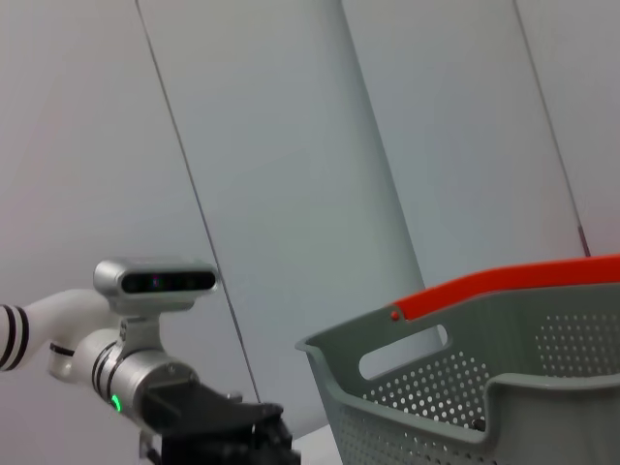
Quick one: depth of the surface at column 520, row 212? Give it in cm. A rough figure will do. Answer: 69 cm
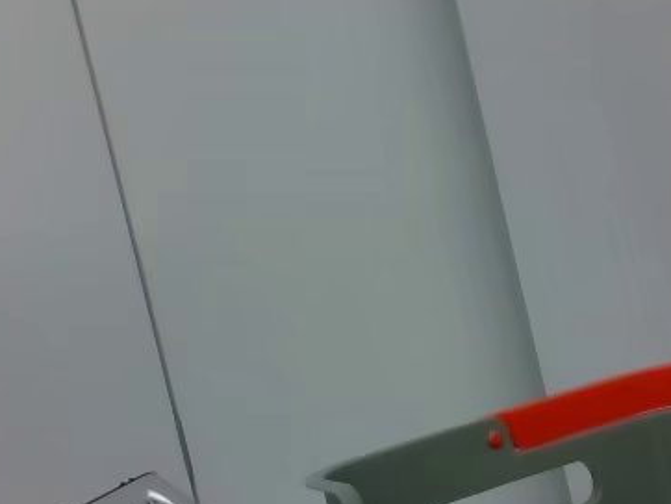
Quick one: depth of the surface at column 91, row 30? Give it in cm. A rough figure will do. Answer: 89 cm
